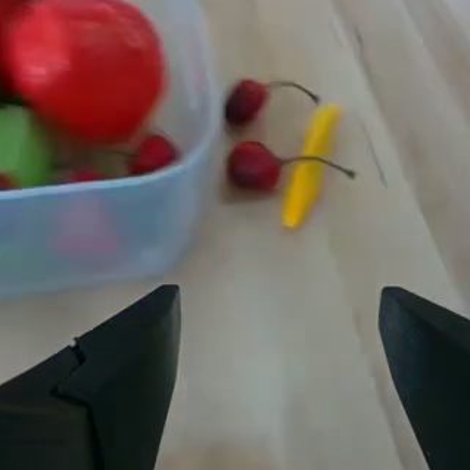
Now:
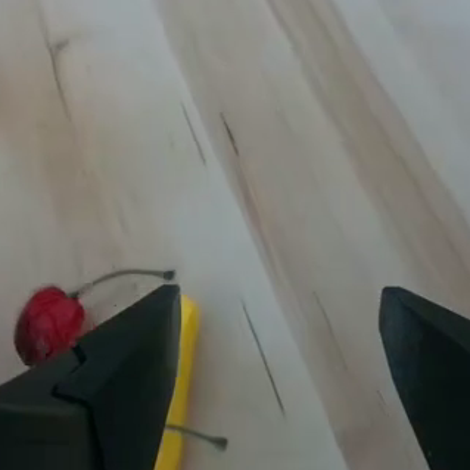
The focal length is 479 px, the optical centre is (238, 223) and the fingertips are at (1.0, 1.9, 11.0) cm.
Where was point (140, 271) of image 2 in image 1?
[301, 88]
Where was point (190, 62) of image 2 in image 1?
out of view
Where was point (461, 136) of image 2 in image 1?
out of view
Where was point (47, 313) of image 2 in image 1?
[251, 90]
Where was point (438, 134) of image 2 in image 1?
out of view
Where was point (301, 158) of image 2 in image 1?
[404, 57]
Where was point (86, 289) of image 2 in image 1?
[273, 85]
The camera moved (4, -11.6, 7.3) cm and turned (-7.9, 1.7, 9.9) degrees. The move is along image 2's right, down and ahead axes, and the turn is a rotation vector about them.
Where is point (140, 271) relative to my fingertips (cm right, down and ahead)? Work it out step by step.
Match in image 1: (301, 88)
Lens distortion: small
Corrected for the turn = (301, 88) rotated by (7.9, -1.7, -9.9) degrees = (258, 6)
Disparity in y = 6 - 271 = -265 px
Pixels from centre = 6 - 223 = -217 px
Depth = (focal length * move down - pixels from centre * move ahead) / disparity = (479 * (-11.6) - (-217) * 7.3) / (-265) = (-5556.4 - (-1584.1)) / (-265) = -3972.3 / (-265) = 15.0 cm
Right of the camera = (x - centre x) * depth / focal length = (140 - 238) * 15.0 / 479 = -3.1 cm
Down from the camera = (y - centre y) * depth / focal length = (271 - 223) * 15.0 / 479 = 1.5 cm
Offset = (right, down, depth) - fingertips = (-3.1, 1.5, 15.0) - (1.0, 1.9, 11.0) = (-4.1, -0.4, 4.0) cm
Between the fingers? no
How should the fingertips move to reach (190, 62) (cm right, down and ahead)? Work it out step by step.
Match in image 1: out of view, so can't triangulate
Estimated depth ≈ 18.5 cm
Right of the camera = (x - centre x) * depth / focal length = (190 - 238) * 18.5 / 479 = -1.9 cm
Down from the camera = (y - centre y) * depth / focal length = (62 - 223) * 18.5 / 479 = -6.2 cm
Offset = (right, down, depth) - fingertips = (-1.9, -6.2, 18.5) - (1.0, 1.9, 11.0) = (-2.9, -8.1, 7.5) cm
Between the fingers? no
